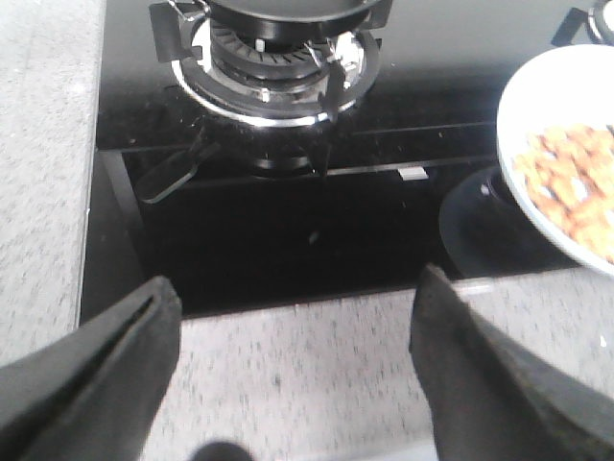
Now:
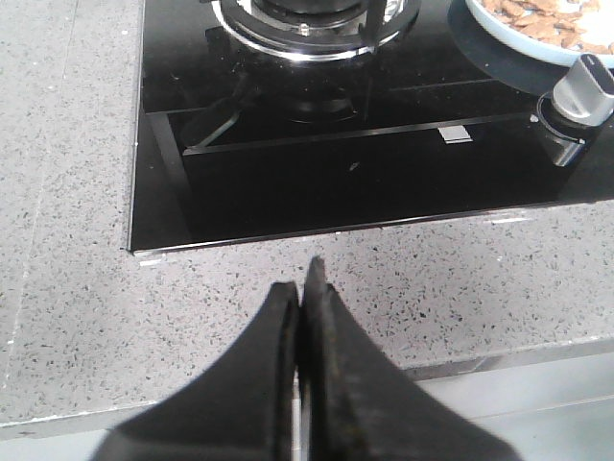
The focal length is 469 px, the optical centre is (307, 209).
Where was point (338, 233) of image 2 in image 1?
[297, 306]
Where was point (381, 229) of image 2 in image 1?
[340, 300]
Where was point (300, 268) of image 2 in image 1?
[258, 344]
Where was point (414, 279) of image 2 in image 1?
[372, 355]
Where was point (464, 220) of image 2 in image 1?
hidden
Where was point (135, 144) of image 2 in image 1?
[87, 210]
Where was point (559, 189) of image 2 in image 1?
[508, 259]
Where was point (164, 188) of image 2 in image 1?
[117, 259]
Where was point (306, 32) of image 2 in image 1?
[267, 97]
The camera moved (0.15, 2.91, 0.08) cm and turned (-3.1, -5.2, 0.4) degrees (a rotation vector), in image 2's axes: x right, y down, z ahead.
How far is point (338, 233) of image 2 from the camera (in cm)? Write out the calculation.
Same point in image 1: (297, 306)
Lens distortion: small
Without the rotation = (297, 306) rotated by (3.1, 5.2, -0.4) degrees = (340, 280)
Parallax in y = 280 - 233 = 47 px
Pixels from centre = 280 - 209 = 71 px
Depth = (focal length × move down - pixels from centre × move ahead) / parallax = (469 × 2.91 - 71 × 0.08) / 47 = (1364.79 - 5.68) / 47 = 1359.11 / 47 = 28.9 cm
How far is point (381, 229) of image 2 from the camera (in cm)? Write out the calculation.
Same point in image 1: (340, 300)
Lens distortion: small
Without the rotation = (340, 300) rotated by (3.1, 5.2, -0.4) degrees = (383, 274)
Parallax in y = 274 - 229 = 45 px
Pixels from centre = 274 - 209 = 65 px
Depth = (focal length × move down - pixels from centre × move ahead) / parallax = (469 × 2.91 - 65 × 0.08) / 45 = (1364.79 - 5.2) / 45 = 1359.59 / 45 = 30.2 cm
